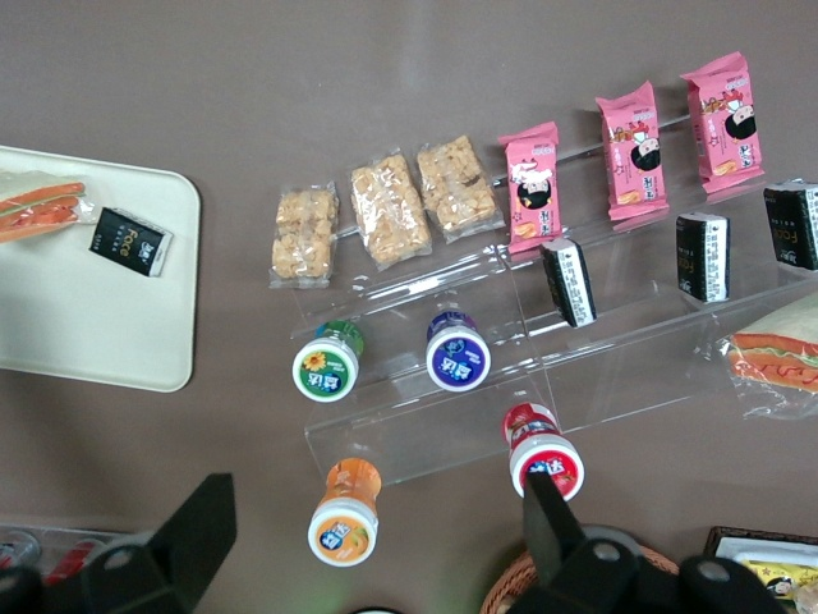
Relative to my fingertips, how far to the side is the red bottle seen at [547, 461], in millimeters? Right by 111 millimeters
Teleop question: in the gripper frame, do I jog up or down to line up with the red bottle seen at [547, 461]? Down
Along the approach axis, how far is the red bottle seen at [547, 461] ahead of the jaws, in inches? 8.4 inches
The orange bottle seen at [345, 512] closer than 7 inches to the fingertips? No
